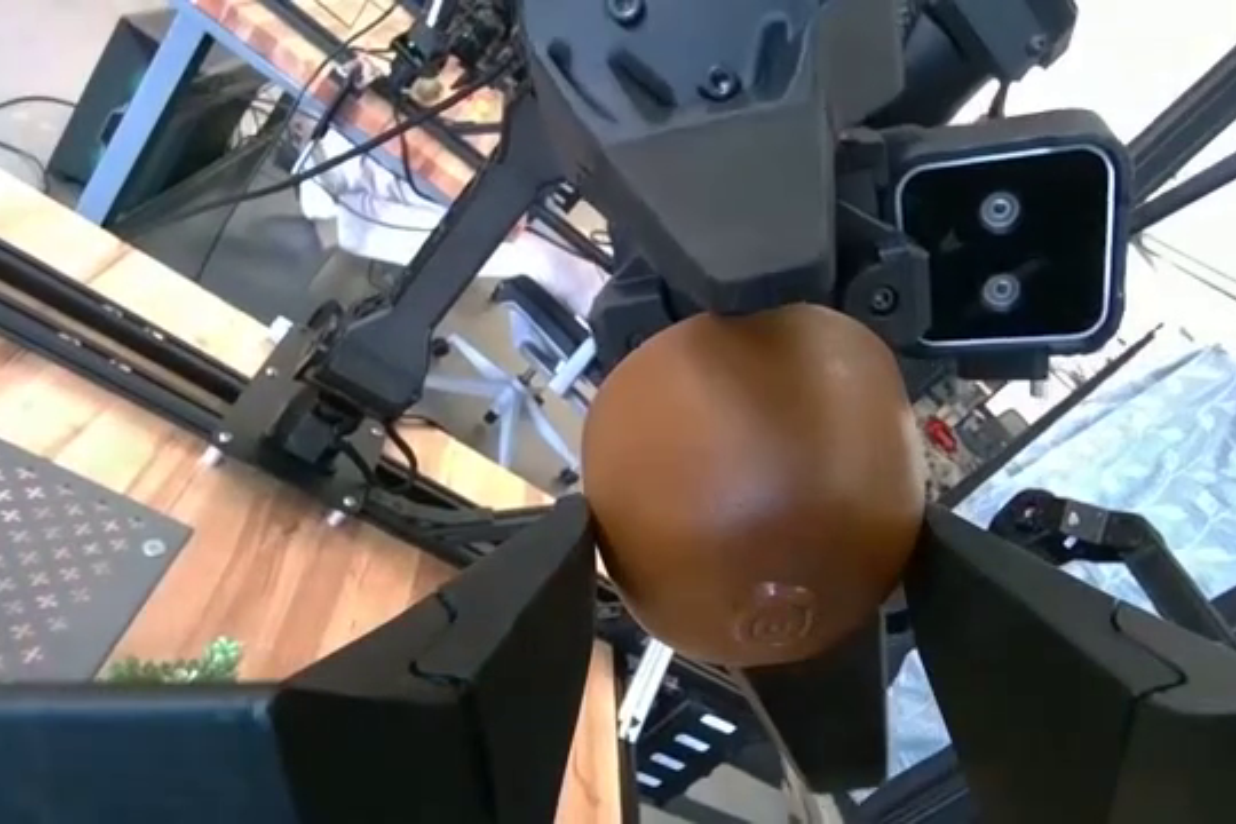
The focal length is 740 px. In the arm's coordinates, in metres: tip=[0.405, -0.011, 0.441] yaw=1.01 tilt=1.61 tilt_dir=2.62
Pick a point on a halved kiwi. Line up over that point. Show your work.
Halved kiwi: at (751, 495)
Where the gripper would land: (750, 548)
Offset right in the picture ~ -0.010 m
Offset up in the picture ~ -0.016 m, after correcting for the viewing angle (in raw pixels, the point is above the landing spot)
Picture right, in the arm's axes = (cos(yaw), sin(yaw)) = (cos(1.01), sin(1.01)) = (0.532, 0.847)
Picture up, in the arm's axes = (-sin(yaw), cos(yaw)) = (-0.847, 0.532)
Move = offset right * picture right + offset up * picture up = -0.010 * (0.532, 0.847) + (-0.016) * (-0.847, 0.532) = (0.008, -0.017) m
New position = tip + move = (0.405, -0.011) + (0.008, -0.017) = (0.413, -0.028) m
Length of the move = sqrt(0.008**2 + (-0.017)**2) = 0.019 m
Lined up to begin with (within 0.02 m)? 0.019 < 0.02, so yes
